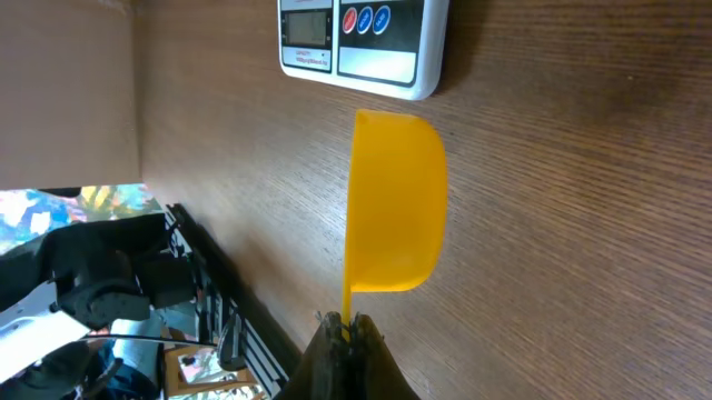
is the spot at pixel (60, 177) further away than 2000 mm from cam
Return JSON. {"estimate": false}
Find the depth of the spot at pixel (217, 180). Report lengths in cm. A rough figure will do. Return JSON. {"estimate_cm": 47}
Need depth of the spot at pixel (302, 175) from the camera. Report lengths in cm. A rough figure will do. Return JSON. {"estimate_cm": 31}
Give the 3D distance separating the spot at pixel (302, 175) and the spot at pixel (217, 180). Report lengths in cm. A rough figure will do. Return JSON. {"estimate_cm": 21}
